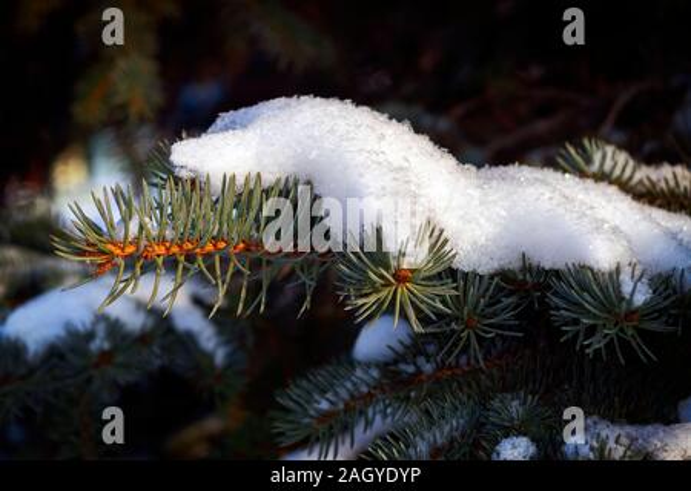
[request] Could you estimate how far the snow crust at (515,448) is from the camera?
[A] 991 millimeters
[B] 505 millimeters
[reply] [B] 505 millimeters
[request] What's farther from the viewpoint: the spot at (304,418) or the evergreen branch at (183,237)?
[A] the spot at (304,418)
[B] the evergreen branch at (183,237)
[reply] [A] the spot at (304,418)
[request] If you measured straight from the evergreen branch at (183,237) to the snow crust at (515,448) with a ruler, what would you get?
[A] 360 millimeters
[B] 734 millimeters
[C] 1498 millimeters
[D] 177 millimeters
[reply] [D] 177 millimeters
